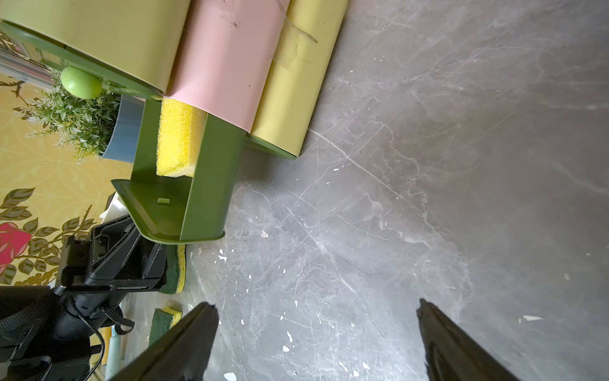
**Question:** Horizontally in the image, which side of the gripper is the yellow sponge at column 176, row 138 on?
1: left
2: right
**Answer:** 1

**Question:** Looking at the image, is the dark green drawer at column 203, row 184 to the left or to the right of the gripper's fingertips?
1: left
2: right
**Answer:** 1

